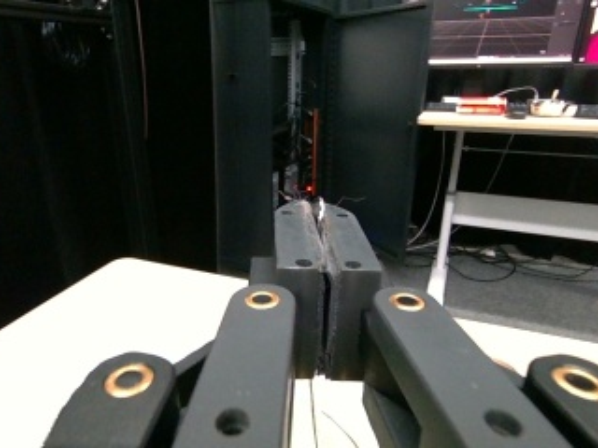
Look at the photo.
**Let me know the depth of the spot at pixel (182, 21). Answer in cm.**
123.5

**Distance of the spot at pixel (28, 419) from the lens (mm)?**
353

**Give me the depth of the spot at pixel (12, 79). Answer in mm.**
1060

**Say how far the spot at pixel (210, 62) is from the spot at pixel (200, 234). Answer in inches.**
23.9

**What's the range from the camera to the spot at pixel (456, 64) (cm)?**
159.5

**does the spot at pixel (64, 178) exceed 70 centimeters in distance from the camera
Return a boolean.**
true

